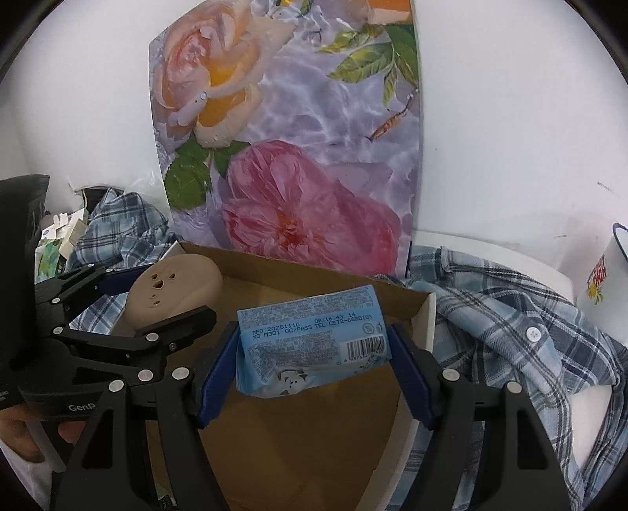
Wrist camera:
Please report the distance between the lens and the surface at (196, 329).
~0.126 m
From this vantage point, how far off is the blue tissue pack near (314, 334)?
~0.100 m
Please estimate how far the surface at (254, 212) lies from the blue tissue pack near (314, 334).
~0.155 m
Is the surface at (240, 381) further back in the scene than the surface at (176, 296)? (Y/N)
N
farther from camera: the surface at (166, 212) or the surface at (261, 129)?
the surface at (166, 212)
Which is further off, the surface at (333, 280) or the surface at (254, 212)?
the surface at (254, 212)
how far is it the surface at (261, 129) to the surface at (196, 329)
~0.156 m
